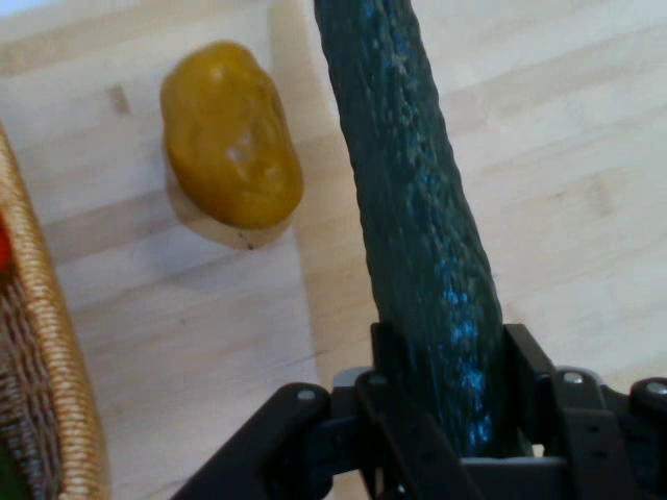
> Can you measure the cucumber at column 417, row 208 to the yellow pepper at column 231, row 136, in inches?
Straight line: 5.4 inches.
> Which is closest to the camera between the yellow pepper at column 231, row 136 and the cucumber at column 417, row 208?
I'd say the cucumber.
> Which is at less depth: the spot at column 472, row 348 or the spot at column 28, row 454?
Closer: the spot at column 472, row 348
> depth of the spot at column 45, row 24
I need it in inches.
I'd say 14.5 inches.
> Which is the closer of the two, the spot at column 544, row 296 or the spot at column 377, row 46?
The spot at column 377, row 46 is in front.
> I'd like the distance from the camera to the spot at column 186, row 268. I need it in inches.
Close to 12.4 inches.
